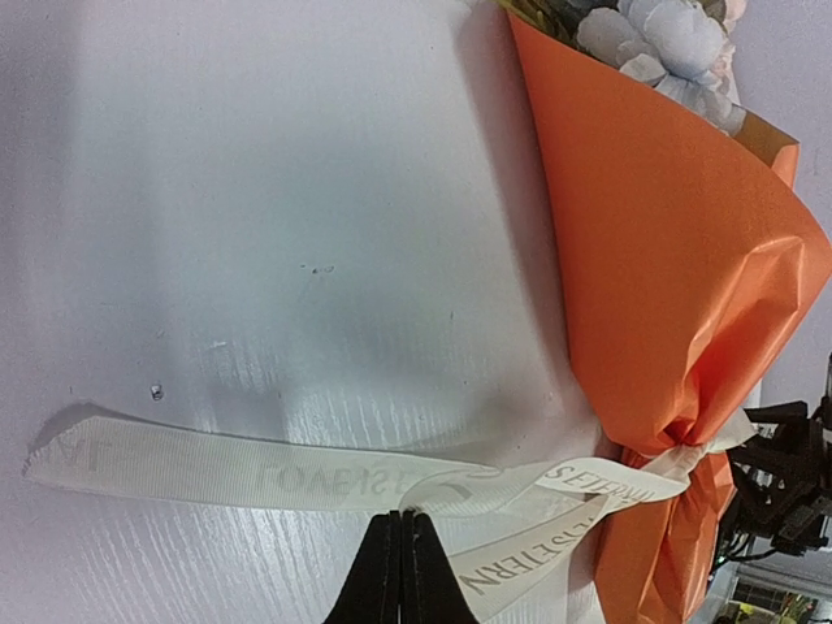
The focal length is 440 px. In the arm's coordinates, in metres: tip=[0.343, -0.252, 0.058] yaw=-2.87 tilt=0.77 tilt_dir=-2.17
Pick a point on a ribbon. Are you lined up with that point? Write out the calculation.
Ribbon: pixel (260, 475)
Where the gripper would land if lowered vertically: (308, 463)
Error right in the image ≈ -0.017 m
Error up in the image ≈ -0.001 m
Image right, in the arm's axes = (cos(yaw), sin(yaw)) = (cos(-2.87), sin(-2.87)) = (-0.963, -0.268)
Image up, in the arm's axes = (-sin(yaw), cos(yaw)) = (0.268, -0.963)
Move = error right × image right + error up × image up = -0.017 × (-0.963, -0.268) + (-0.001) × (0.268, -0.963) = (0.016, 0.006) m
Target = tip + move = (0.343, -0.252) + (0.016, 0.006) = (0.359, -0.246) m
Length of the move = √(0.016² + 0.006²) = 0.017 m
Lined up (within 0.02 m)? 0.017 < 0.02, so yes
